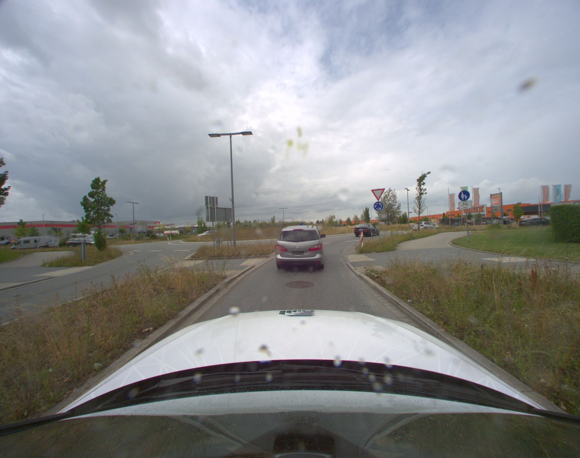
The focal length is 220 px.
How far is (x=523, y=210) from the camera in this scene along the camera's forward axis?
5511 cm

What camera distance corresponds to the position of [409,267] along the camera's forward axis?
5.79 m

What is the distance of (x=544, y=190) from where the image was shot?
177ft

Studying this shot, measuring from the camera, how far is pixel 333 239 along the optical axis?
20.5 m

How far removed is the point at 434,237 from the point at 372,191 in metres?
7.60

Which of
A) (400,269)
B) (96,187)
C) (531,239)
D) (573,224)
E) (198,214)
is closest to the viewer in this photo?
(400,269)

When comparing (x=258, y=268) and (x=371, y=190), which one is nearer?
(x=258, y=268)

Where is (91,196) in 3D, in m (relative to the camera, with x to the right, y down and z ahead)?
(-16.28, -2.44, 17.41)

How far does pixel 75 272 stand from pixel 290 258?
992 cm

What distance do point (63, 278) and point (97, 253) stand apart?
9.61m

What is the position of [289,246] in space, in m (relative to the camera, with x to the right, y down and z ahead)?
(-0.14, 0.62, 7.28)

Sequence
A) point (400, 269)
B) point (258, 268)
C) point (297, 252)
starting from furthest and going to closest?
1. point (258, 268)
2. point (297, 252)
3. point (400, 269)

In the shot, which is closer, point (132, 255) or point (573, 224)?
point (573, 224)

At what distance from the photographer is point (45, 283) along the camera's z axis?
7.68 m

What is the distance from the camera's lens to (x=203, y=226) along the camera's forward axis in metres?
62.7

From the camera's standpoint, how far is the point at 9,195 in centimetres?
1258

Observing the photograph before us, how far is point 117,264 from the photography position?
11.2m

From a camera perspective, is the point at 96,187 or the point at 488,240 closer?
the point at 488,240

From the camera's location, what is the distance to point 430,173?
2101 centimetres

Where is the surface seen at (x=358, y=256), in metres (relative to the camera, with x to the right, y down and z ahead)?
(3.01, 1.34, 10.21)

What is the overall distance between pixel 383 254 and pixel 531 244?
20.3ft

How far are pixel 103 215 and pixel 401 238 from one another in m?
23.5

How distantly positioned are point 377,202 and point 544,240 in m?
8.06
